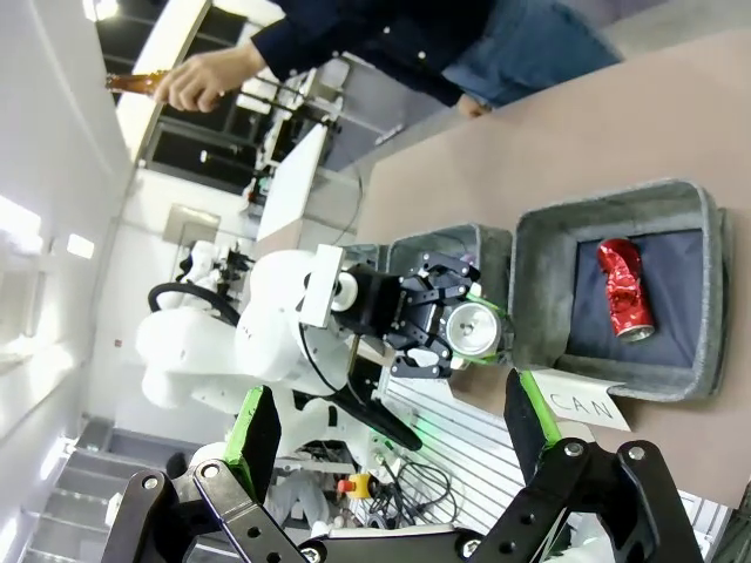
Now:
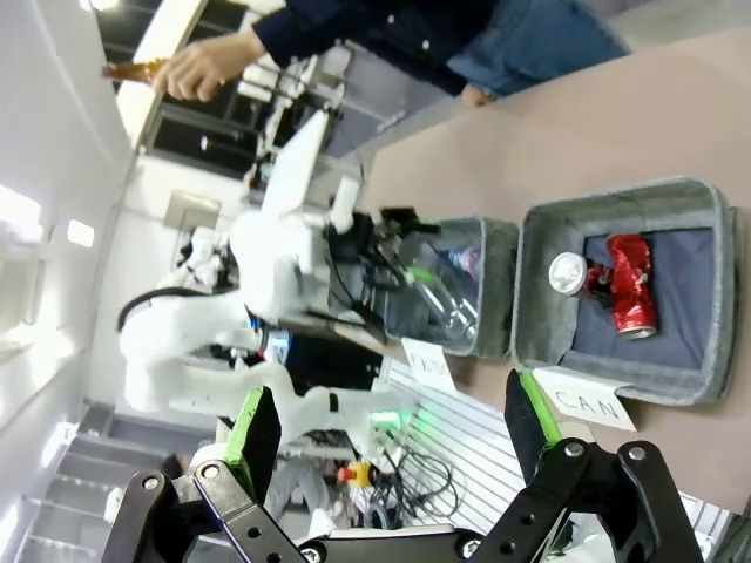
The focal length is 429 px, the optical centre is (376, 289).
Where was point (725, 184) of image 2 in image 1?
[714, 187]
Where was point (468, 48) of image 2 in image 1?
[464, 58]
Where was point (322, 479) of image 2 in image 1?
[321, 493]
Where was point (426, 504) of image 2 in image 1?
[425, 514]
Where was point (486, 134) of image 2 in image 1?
[481, 144]
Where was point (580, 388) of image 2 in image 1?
[574, 390]
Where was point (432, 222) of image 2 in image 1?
[429, 231]
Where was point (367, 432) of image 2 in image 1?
[366, 443]
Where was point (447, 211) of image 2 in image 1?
[443, 220]
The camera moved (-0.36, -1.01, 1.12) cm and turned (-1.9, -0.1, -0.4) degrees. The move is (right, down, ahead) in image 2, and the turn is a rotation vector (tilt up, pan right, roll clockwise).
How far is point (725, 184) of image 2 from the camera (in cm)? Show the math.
Match in image 1: (714, 187)
Lens distortion: too large to triangulate
Estimated depth ≈ 37.4 cm
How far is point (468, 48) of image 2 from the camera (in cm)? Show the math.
Match in image 1: (464, 58)
Lens distortion: too large to triangulate
Estimated depth ≈ 77.5 cm
